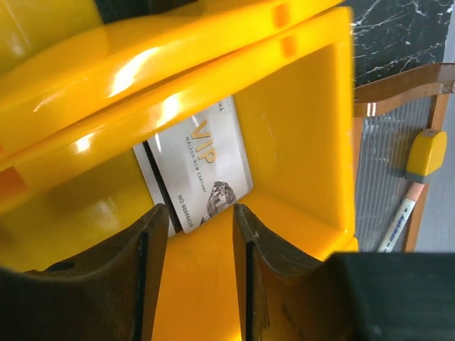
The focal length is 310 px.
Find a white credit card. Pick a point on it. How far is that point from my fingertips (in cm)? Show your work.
Where the fingertips would meet: at (198, 210), depth ≈ 14.9 cm
White credit card: at (197, 150), depth ≈ 17.9 cm
Ahead = object depth - fingertip depth = 17.9 - 14.9 = 3.0 cm
Right of the fingertips ≈ -0.2 cm
Down from the fingertips ≈ -3.1 cm
Straight-line distance = √(ahead² + right² + down²) = √(3.0² + (-0.2)² + (-3.1)²) = 4.3 cm
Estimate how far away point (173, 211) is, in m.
0.19
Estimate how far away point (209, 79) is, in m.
0.09
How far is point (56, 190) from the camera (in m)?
0.14
